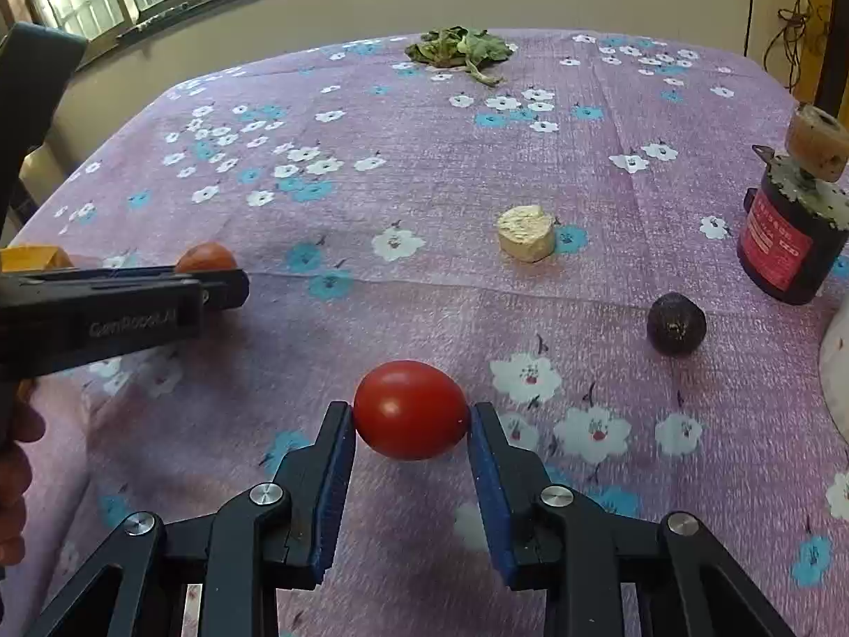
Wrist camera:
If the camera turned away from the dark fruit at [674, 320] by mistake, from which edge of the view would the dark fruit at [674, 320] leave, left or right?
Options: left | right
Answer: right
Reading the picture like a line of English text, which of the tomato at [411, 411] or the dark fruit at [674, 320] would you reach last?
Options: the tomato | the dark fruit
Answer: the dark fruit
